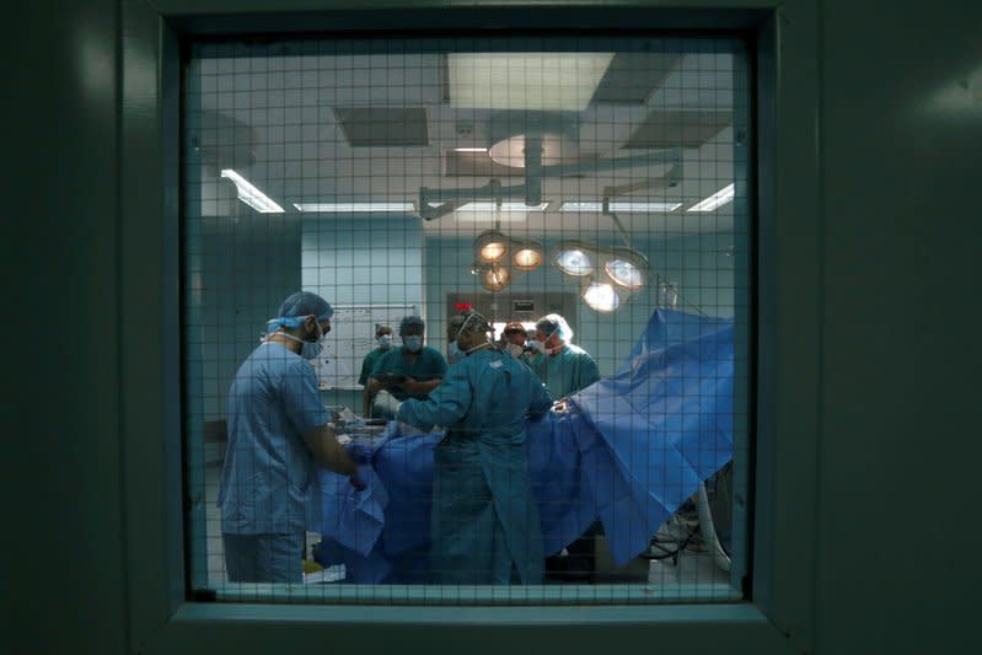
Distance of the blue surgical cap at pixel (301, 310) from the lens in m? Reply in plain English.
Looking through the camera, the blue surgical cap at pixel (301, 310) is about 2.86 m away.
Distance of the surgeon in teal scrub at pixel (482, 465) from the lens in m? Reply in plain English.
Looking through the camera, the surgeon in teal scrub at pixel (482, 465) is about 2.78 m away.
Distance of pixel (98, 280) from the lens in m? Reply in plain English.
Looking through the camera, pixel (98, 280) is about 1.42 m away.
Distance of pixel (78, 562) from the lens in m? Reply in plain English.
Looking through the camera, pixel (78, 562) is about 1.42 m away.
